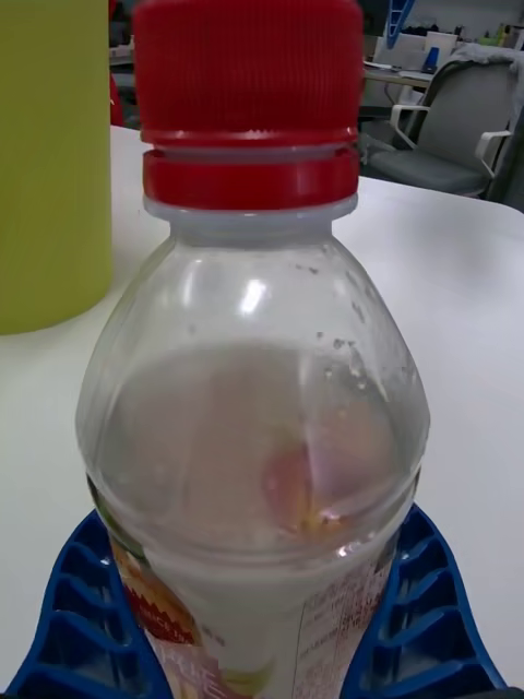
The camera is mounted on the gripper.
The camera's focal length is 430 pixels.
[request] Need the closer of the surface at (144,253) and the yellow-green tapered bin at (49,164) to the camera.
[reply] The yellow-green tapered bin at (49,164).
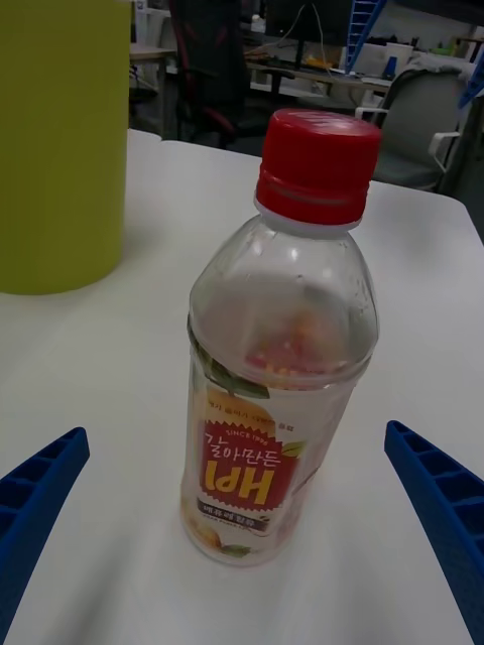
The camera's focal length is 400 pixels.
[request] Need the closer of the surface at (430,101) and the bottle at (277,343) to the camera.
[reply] The bottle at (277,343).
